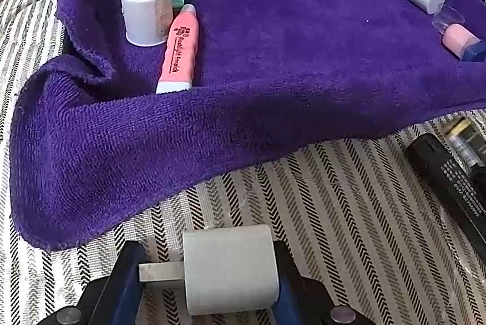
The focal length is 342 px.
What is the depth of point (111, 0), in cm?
20.8
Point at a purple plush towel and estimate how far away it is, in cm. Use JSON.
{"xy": [291, 88], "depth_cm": 12.5}
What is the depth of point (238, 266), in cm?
9.8
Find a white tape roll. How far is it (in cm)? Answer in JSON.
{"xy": [145, 9], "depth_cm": 16.7}
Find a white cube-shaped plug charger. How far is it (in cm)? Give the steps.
Pixel: (228, 269)
Edges: (204, 229), (212, 315)
Apparent size = √((212 − 204)² + (315 − 229)²) = 86 px
True size ≈ 2.7 cm
Distance from the camera = focal length × true size ÷ apparent size = 342 × 2.7 ÷ 86 = 10.7 cm
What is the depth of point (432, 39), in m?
0.208
